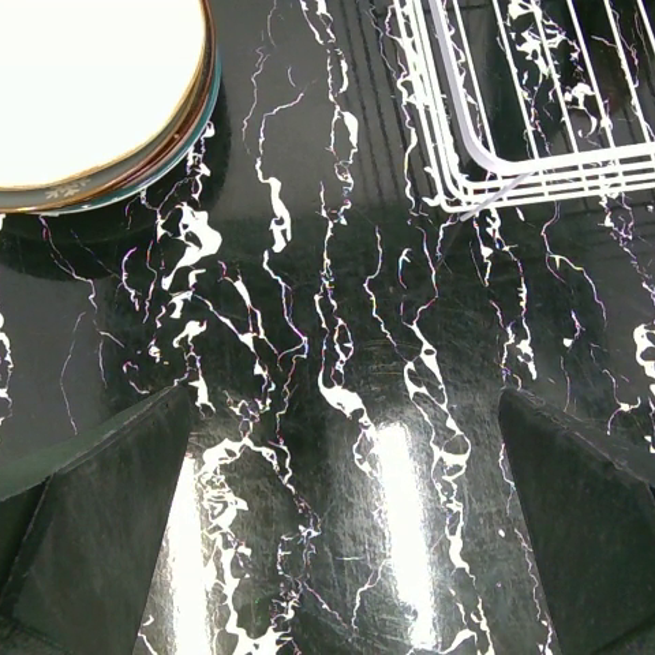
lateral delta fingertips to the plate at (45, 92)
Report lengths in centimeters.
16.4 cm left
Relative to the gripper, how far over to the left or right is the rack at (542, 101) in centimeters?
14.0 cm right
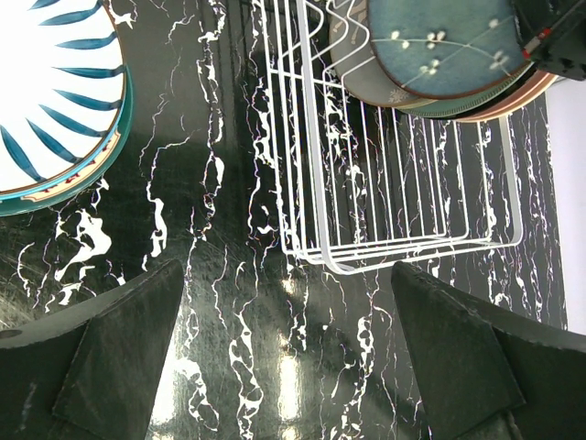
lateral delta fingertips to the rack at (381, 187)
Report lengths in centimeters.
11.7 cm right
